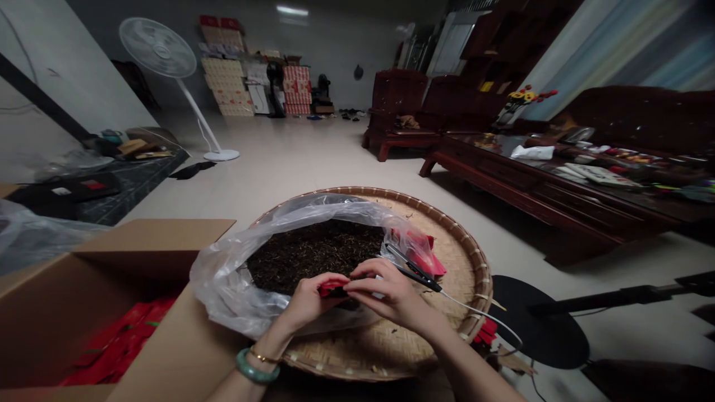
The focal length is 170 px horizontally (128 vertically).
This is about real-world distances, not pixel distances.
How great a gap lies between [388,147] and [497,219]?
1.345 m

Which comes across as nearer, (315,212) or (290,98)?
(315,212)

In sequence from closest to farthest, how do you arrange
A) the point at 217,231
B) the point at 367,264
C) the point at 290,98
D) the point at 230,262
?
the point at 367,264
the point at 230,262
the point at 217,231
the point at 290,98

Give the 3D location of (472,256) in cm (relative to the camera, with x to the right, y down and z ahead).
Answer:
(32.9, 21.0, 53.2)

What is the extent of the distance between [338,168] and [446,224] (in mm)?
1478

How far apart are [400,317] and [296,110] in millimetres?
5304

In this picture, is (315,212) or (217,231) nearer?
(315,212)

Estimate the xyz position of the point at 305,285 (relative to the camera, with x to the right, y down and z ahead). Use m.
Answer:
(-0.089, 0.191, 0.293)

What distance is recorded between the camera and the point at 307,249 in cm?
45.7

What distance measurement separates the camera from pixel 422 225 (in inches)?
26.72

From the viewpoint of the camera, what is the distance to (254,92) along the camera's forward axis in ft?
11.096

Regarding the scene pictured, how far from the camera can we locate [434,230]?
64.4 centimetres

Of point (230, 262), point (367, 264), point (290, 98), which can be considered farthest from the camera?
point (290, 98)

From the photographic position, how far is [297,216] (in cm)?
40.5

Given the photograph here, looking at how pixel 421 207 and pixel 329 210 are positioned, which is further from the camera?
pixel 421 207

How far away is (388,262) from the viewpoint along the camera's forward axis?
28.5cm

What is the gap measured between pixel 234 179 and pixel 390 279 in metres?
1.848

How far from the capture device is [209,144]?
1.691 metres

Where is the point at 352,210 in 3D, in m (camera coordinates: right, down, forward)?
(-0.014, 0.034, 0.476)

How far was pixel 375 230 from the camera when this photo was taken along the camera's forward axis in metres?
0.493

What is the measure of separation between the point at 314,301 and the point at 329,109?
527.0 centimetres

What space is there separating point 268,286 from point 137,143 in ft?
6.888

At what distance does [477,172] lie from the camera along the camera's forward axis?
1339mm
